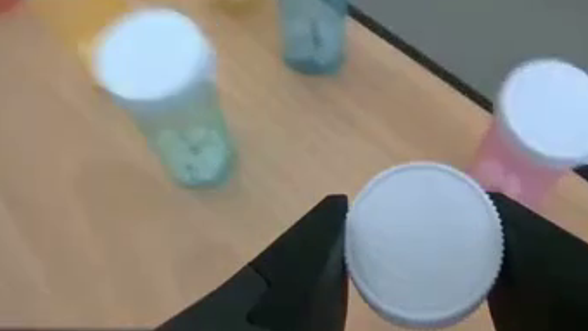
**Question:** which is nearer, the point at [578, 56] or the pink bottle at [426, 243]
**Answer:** The closer one is the pink bottle at [426, 243].

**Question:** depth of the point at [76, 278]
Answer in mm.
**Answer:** Roughly 181 mm.

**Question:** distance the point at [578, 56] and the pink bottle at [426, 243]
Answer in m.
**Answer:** Around 1.342 m, point to point.

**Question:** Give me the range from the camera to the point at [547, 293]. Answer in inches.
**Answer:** I'd say 2.8 in.

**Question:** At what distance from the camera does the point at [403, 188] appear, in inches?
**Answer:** About 3.7 in.

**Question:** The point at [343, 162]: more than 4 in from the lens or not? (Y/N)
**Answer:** Y

